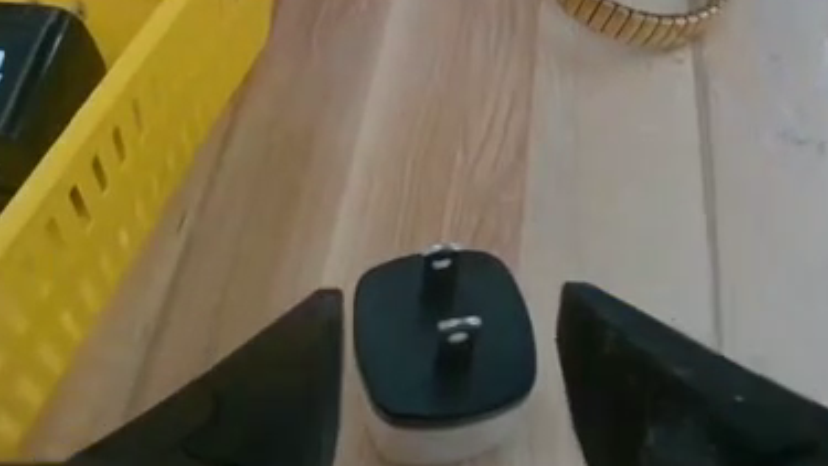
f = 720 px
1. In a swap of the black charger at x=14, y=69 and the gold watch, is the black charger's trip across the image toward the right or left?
Right
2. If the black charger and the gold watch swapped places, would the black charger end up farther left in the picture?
No
